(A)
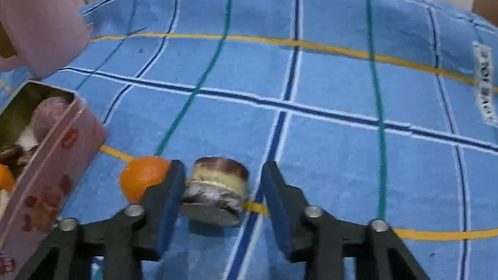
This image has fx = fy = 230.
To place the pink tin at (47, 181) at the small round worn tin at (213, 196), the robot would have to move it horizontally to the right in the image.
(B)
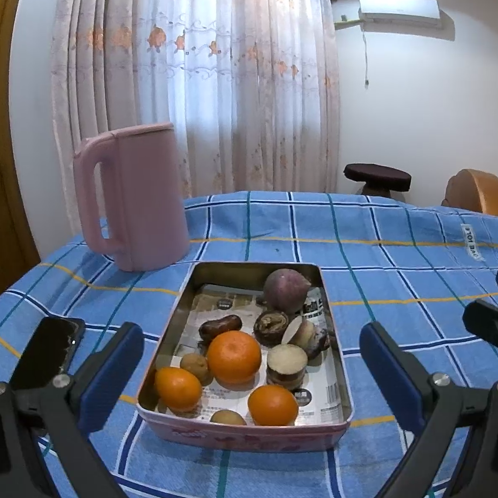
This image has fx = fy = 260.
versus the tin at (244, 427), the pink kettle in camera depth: farther
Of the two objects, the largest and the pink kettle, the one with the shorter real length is the largest.
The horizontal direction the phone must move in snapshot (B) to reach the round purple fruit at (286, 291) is right.
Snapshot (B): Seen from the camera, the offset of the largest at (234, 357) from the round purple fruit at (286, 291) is 5 cm to the left, 4 cm down and 7 cm back.
